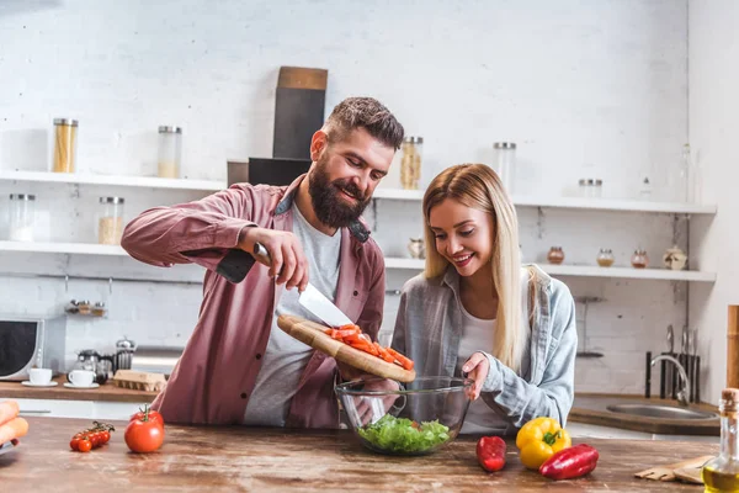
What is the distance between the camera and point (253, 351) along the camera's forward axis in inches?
98.1

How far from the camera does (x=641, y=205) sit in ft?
15.6

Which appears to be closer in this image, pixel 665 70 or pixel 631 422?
pixel 631 422

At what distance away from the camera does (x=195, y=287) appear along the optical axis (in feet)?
16.0

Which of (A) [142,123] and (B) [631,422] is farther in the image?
(A) [142,123]

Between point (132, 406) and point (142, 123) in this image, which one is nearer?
point (132, 406)

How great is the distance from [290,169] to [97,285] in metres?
1.40

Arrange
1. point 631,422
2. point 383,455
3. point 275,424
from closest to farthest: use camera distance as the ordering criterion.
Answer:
point 383,455 < point 275,424 < point 631,422

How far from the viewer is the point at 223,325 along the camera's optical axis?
8.25 ft

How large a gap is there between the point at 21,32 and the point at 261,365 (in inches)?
128

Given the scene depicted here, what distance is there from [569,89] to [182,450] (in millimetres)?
3690

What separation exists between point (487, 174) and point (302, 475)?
1105mm

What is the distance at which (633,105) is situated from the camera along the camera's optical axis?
509 cm

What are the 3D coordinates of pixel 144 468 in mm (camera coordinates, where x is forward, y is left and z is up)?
(1867, 483, -478)

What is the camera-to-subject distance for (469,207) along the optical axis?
2514 millimetres

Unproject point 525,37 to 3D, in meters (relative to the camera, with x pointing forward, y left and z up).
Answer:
(5.07, -0.91, 1.22)

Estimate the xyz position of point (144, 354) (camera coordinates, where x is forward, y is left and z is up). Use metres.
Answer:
(4.48, 1.16, -0.56)

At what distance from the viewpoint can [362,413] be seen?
6.96 feet

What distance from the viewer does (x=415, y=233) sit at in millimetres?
4980

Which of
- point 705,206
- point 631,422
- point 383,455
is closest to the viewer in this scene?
point 383,455

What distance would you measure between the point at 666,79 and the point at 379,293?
3.11m

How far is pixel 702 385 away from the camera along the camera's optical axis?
473 cm

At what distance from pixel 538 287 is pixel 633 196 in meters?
2.73
